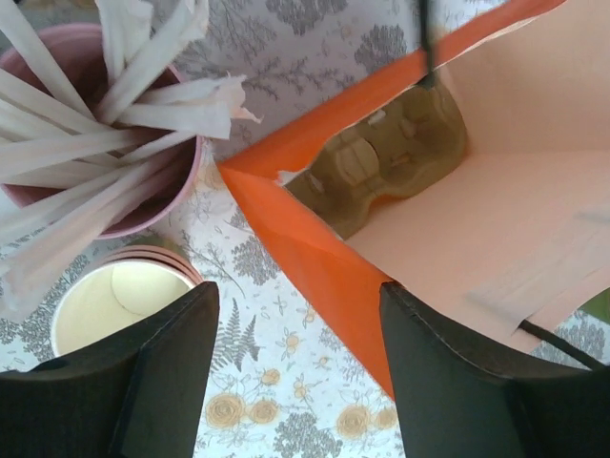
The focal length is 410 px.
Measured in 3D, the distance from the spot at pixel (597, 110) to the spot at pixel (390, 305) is 9.6 inches.
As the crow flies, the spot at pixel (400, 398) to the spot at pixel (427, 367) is 1.2 inches.
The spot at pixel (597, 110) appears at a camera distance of 10.8 inches.
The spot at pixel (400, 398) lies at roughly 4.6 inches from the camera.
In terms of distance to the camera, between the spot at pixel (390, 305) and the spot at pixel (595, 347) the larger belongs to the spot at pixel (595, 347).
